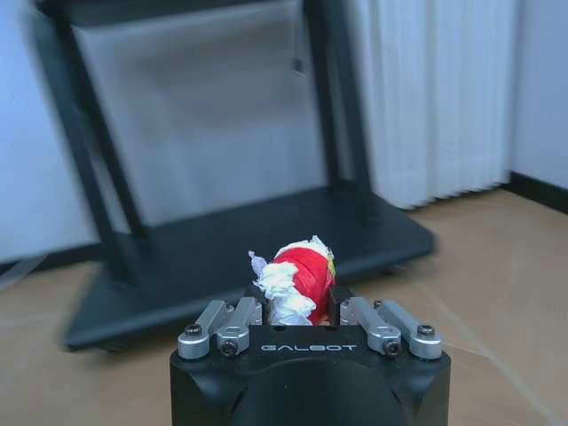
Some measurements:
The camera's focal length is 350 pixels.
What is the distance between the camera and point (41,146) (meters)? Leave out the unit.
0.87
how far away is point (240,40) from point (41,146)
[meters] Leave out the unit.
0.57
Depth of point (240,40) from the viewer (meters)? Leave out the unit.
0.85
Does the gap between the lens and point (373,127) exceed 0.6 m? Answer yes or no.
Yes.
